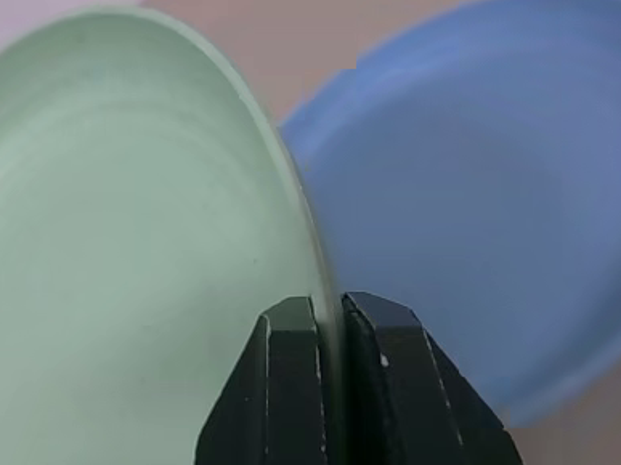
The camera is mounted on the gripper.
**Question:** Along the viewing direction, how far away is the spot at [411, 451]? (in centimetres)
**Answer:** Around 6.5 centimetres.

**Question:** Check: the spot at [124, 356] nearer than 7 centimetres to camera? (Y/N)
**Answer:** N.

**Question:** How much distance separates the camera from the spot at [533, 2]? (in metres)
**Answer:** Around 0.257 metres.

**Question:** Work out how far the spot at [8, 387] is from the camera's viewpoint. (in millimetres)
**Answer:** Around 158 millimetres.

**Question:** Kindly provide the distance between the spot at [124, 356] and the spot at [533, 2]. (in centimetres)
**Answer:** Around 21.1 centimetres.

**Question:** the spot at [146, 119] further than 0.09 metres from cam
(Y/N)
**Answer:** Y.

